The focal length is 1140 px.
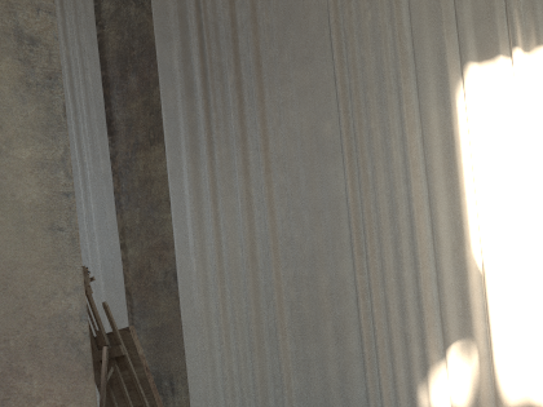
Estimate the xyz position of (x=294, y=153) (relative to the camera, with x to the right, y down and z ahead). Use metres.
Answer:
(0.27, -0.56, 13.39)

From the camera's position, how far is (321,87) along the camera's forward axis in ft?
43.4

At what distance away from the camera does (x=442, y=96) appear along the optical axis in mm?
12322

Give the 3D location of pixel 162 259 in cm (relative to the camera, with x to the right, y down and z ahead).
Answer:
(-137, 72, 1467)

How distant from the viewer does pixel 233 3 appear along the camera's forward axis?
14.1 m

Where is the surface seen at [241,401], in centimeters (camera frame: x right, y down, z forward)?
(-38, 236, 1359)

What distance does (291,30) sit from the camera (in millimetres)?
13524

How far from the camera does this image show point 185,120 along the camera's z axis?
14.4 m

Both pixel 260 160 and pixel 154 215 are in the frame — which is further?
pixel 154 215

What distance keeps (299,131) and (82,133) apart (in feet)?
11.3

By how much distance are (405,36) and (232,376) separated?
14.5ft

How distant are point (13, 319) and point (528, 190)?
7.75 m

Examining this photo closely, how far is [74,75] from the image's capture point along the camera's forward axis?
1558 cm

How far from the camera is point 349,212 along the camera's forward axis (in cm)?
1280

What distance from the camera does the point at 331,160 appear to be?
13068 millimetres

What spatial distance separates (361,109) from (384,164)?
691 millimetres

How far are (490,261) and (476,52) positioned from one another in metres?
2.19

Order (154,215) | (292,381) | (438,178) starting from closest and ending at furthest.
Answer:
(438,178)
(292,381)
(154,215)

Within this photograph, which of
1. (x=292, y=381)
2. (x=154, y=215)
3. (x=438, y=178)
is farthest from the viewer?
(x=154, y=215)

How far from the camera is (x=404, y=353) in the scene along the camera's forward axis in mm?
12333

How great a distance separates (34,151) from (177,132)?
946 cm
